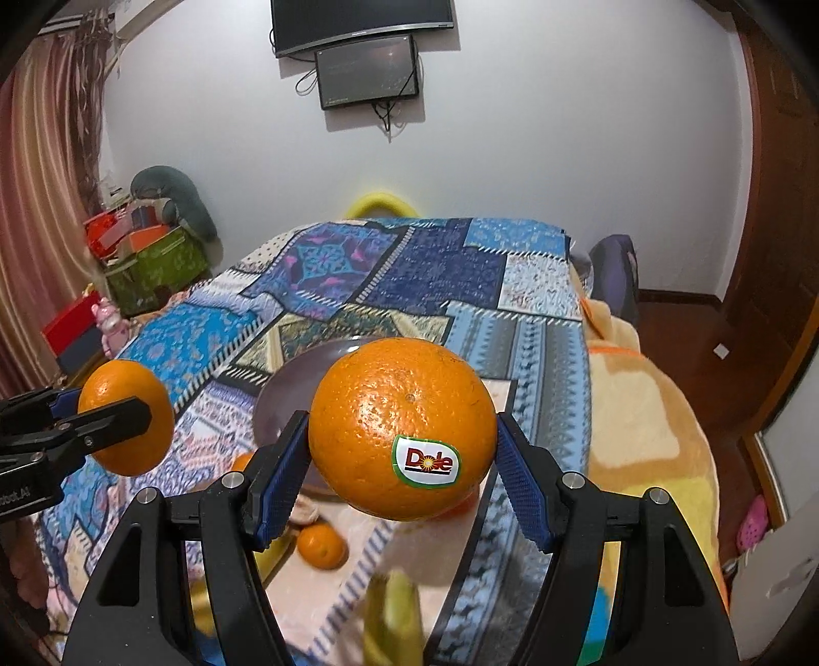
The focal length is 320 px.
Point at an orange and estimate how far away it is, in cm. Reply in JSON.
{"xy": [402, 435], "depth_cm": 8.5}
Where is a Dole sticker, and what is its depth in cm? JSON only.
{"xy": [422, 463], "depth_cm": 8.4}
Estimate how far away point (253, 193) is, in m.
1.290
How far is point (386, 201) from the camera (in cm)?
126.0
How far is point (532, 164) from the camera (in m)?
1.093
